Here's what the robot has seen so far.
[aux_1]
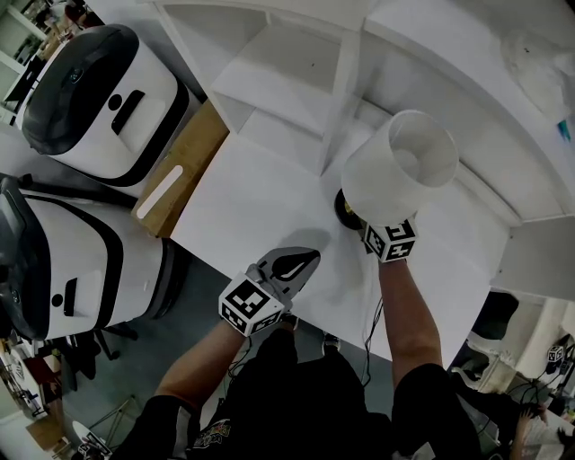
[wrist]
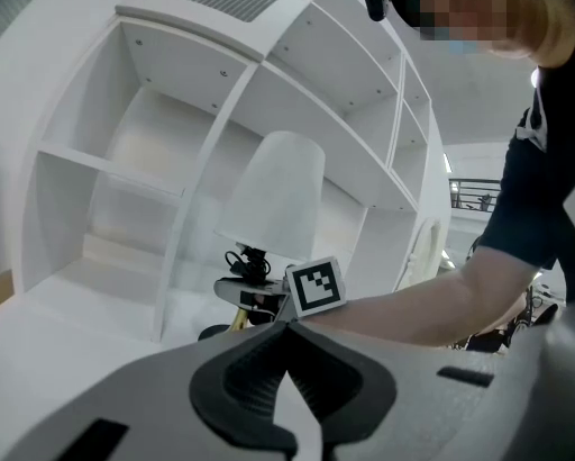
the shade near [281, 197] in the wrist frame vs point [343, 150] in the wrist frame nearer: The shade near [281, 197] in the wrist frame
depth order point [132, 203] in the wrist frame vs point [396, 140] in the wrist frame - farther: Point [396, 140] in the wrist frame
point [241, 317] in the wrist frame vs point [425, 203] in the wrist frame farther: Point [425, 203] in the wrist frame
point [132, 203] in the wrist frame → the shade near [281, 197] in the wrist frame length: 0.42 meters
